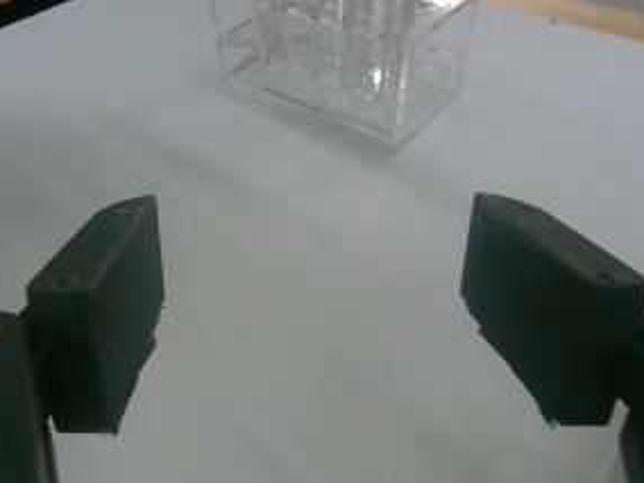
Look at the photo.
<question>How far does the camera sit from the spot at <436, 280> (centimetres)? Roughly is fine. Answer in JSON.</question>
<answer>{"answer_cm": 24}</answer>
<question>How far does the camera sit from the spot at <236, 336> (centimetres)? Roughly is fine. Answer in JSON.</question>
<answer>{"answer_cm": 22}</answer>
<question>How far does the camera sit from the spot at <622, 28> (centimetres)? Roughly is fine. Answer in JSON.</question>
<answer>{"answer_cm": 45}</answer>
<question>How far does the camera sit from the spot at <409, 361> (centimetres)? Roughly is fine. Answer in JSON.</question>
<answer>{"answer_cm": 22}</answer>
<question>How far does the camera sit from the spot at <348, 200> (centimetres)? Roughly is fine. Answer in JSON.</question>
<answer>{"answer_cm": 28}</answer>
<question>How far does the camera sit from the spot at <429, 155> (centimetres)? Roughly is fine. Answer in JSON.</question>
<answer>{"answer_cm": 31}</answer>
